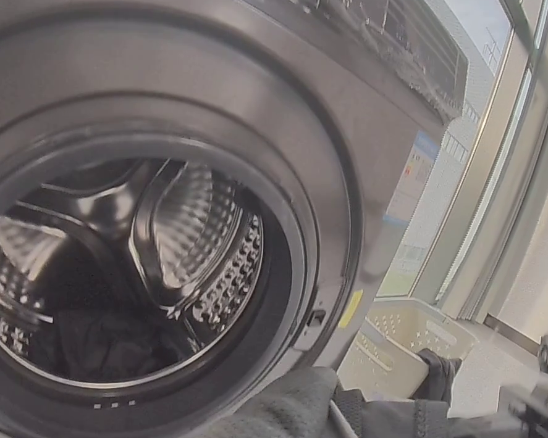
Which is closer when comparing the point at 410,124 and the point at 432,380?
the point at 410,124

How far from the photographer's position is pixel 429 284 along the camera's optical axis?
74.97 inches

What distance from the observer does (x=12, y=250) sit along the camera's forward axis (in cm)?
40.9

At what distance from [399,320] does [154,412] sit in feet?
2.735

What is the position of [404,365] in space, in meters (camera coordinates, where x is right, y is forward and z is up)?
(0.273, 0.601, -0.308)

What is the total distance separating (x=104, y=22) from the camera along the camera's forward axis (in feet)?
0.502

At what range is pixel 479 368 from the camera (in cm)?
135.7

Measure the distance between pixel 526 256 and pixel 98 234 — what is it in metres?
2.514

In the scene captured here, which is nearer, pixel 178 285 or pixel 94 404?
pixel 94 404

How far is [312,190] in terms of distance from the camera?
292 mm

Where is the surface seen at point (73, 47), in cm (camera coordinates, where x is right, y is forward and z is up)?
(-11.3, 15.1, 9.7)

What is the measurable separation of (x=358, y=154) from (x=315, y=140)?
5.3 cm

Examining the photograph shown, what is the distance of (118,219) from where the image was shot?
0.483m

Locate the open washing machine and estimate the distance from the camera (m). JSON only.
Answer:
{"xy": [109, 63], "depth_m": 0.166}

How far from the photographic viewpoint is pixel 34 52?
14.0cm

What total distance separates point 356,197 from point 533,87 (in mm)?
2271

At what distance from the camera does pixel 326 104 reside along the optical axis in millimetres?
253

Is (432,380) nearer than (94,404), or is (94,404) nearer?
(94,404)
